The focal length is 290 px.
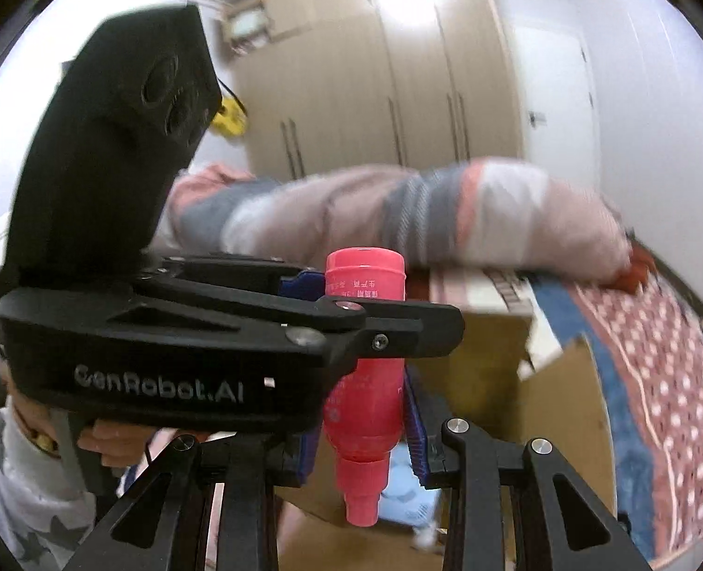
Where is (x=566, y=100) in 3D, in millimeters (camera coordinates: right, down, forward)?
(1918, -1718, 1625)

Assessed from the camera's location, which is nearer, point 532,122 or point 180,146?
point 180,146

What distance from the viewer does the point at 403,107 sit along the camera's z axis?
1.718 m

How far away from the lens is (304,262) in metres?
0.708

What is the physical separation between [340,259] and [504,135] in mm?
2145

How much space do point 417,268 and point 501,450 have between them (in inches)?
23.47

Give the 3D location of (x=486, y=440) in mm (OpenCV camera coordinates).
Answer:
(38, 43, 65)

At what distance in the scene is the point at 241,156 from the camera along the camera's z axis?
84.33 inches

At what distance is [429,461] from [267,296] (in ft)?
0.196

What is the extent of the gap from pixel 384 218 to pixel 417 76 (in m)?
1.699

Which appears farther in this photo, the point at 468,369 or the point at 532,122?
the point at 532,122

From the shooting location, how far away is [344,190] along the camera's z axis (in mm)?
643

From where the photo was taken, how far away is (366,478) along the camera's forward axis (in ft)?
0.303

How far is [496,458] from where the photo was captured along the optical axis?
0.058 meters

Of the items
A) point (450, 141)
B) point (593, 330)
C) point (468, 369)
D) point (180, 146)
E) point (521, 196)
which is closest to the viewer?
point (180, 146)

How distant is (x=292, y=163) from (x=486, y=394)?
228.6 cm

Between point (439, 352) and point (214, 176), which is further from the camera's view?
point (214, 176)

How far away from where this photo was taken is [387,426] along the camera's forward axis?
0.093m

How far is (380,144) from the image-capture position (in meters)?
1.904

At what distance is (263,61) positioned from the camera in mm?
1717

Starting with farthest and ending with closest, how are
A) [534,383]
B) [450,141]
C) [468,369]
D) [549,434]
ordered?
[450,141] > [468,369] > [534,383] > [549,434]

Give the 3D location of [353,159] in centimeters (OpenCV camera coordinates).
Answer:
(1.2, -94.9, 201.4)

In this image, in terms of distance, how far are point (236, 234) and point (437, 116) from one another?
1.707 meters
